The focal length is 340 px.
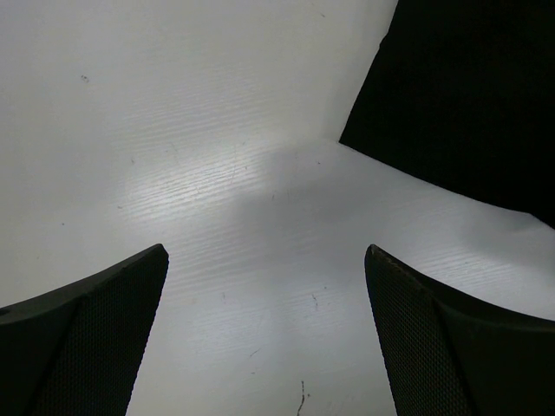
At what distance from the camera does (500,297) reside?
12.62 inches

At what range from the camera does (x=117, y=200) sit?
30.6 cm

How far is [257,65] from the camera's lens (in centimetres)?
29.4

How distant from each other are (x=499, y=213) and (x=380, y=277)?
0.823 feet

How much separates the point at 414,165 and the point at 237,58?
181 millimetres

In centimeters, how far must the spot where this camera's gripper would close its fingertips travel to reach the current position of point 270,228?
16.1

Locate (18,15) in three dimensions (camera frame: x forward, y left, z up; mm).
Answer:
(288, 220, 167)

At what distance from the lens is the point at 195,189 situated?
1.003 feet

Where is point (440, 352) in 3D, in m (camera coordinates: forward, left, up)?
(0.079, -0.038, -0.033)

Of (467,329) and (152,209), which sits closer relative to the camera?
(467,329)

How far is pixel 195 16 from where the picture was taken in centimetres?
28.9

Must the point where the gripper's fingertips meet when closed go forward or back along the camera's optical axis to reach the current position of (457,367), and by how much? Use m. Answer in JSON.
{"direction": "back", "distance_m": 0.078}

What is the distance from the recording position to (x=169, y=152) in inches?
11.88

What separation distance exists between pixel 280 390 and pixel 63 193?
10.79 inches

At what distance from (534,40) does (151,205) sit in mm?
361

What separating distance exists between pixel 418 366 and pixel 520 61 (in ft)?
1.02

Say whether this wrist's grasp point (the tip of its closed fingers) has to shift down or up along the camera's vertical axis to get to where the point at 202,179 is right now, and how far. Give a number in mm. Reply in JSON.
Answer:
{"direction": "up", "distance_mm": 45}

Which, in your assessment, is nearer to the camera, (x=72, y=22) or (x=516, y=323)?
(x=516, y=323)

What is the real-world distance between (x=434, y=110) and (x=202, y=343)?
0.30m

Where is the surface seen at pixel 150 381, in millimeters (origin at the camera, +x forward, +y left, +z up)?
(326, 123, -165)

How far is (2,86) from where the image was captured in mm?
294

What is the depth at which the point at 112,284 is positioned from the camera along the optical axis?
100 millimetres

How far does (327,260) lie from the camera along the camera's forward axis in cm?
31.4

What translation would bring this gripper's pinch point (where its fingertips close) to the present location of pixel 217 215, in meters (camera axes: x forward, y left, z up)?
(0.159, 0.048, 0.013)
